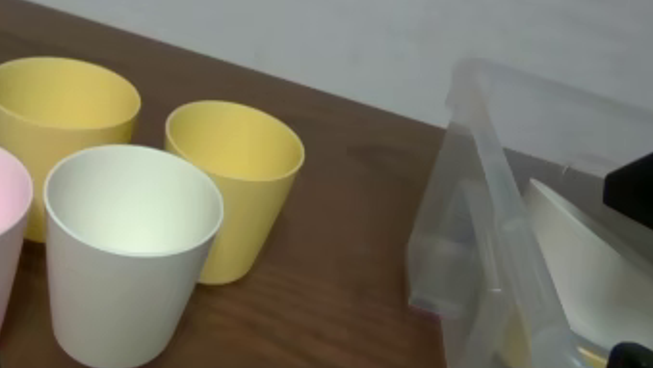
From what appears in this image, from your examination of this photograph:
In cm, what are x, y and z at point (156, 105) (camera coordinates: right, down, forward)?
(-14.2, -6.6, 51.3)

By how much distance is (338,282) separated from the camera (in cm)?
39.4

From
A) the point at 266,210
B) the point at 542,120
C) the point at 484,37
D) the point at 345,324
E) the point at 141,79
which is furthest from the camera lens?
the point at 484,37

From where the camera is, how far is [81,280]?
0.246 meters

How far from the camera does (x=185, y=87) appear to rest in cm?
55.6

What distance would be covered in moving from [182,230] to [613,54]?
1.522 feet

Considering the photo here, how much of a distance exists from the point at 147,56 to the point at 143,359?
0.367 m

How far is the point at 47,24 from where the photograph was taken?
580 mm

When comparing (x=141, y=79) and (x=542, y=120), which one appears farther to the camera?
(x=141, y=79)

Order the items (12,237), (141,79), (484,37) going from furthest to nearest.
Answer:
(484,37), (141,79), (12,237)

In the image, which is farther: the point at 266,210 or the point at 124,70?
the point at 124,70

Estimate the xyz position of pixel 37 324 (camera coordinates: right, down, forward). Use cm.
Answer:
(-14.0, 6.8, 29.6)

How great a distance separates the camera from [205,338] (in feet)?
1.058

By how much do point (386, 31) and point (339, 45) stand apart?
46 mm

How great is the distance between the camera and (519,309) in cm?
20.2

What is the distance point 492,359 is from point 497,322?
0.014 metres

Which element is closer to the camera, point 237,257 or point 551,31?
point 237,257

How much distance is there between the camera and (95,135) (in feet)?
0.977

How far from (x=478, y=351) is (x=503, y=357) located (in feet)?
0.094

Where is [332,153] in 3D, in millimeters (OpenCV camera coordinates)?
(4, -27, 532)

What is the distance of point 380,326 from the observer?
0.372 m

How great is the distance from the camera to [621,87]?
0.602m
